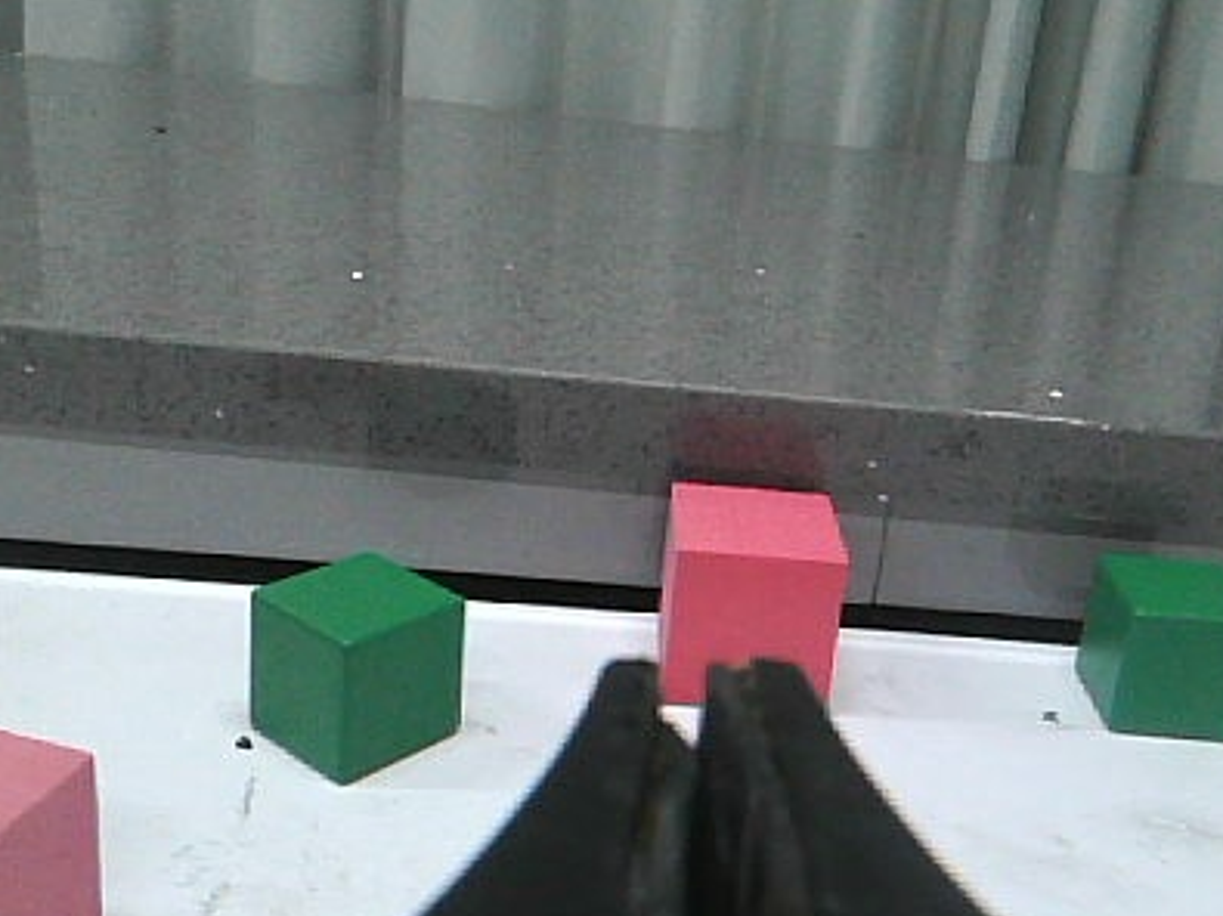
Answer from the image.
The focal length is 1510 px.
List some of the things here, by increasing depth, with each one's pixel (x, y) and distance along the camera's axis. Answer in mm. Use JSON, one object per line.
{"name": "green block", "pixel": [354, 660], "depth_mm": 448}
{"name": "pink block", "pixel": [747, 574], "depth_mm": 510}

